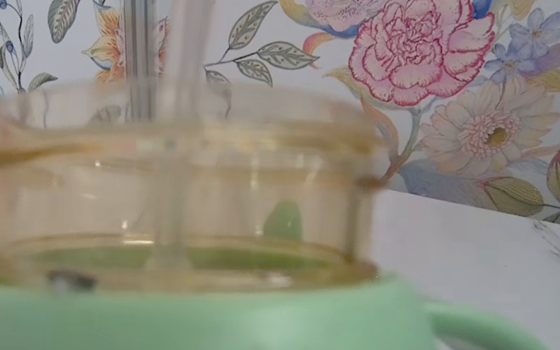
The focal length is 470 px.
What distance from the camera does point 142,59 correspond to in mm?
795

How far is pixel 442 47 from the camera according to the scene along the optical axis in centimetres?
65.8

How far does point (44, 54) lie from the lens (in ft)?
2.11

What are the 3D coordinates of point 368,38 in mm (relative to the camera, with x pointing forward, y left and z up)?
(685, -103, 159)

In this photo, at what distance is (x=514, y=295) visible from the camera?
439 mm

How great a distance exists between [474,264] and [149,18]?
581 millimetres

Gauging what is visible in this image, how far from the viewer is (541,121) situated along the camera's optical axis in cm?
64.0

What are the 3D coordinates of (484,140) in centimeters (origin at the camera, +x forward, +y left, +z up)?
(66.4, -24.0, 3.3)

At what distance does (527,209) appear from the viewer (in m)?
0.66

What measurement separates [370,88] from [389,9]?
0.09 m

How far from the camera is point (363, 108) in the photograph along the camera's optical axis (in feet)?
2.31

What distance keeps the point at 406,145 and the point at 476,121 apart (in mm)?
83

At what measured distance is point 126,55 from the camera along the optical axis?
0.79 metres

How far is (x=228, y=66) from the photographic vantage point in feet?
2.49

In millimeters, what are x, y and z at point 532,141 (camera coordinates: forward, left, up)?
(648, -284, 29)
